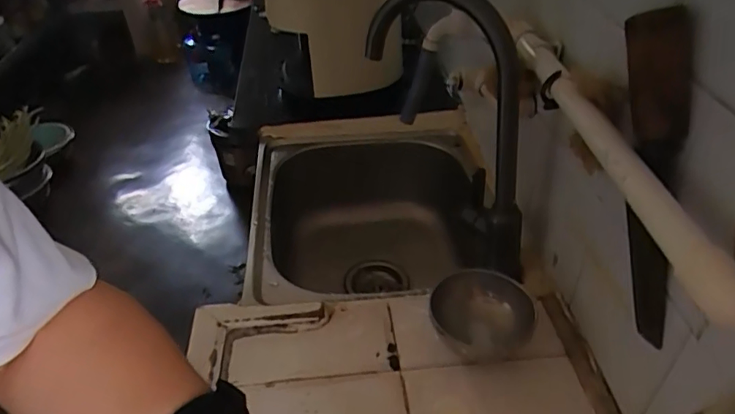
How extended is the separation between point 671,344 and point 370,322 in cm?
30.3

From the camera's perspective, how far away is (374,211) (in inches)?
39.52

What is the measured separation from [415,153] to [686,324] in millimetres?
600

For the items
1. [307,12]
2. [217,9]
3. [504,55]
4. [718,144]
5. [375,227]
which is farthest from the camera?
[217,9]

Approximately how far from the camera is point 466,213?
69.2 cm

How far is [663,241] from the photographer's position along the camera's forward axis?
0.345 meters

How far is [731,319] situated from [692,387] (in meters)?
0.161

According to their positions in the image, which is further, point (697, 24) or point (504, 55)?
point (504, 55)

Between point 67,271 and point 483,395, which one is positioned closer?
point 67,271

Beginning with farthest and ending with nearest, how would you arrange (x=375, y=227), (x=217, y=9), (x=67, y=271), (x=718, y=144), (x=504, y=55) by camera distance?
(x=217, y=9)
(x=375, y=227)
(x=504, y=55)
(x=718, y=144)
(x=67, y=271)

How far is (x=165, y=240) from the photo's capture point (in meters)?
1.965

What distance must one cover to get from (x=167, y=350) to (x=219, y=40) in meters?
2.516

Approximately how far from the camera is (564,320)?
614 mm

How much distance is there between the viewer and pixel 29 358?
28.4cm

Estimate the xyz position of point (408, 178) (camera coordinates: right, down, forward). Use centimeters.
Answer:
(7.4, -5.2, 96.5)

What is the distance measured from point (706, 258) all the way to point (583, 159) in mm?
203

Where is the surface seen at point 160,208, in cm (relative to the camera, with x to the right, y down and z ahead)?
(-81.2, 0.4, 208.9)

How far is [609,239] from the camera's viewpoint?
54.1 centimetres

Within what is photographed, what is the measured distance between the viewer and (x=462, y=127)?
3.216 ft

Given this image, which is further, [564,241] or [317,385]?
[564,241]

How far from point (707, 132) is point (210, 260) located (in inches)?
66.12

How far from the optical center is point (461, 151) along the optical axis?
3.124 feet

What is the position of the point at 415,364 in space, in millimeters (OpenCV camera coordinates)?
(52, 170, 577)
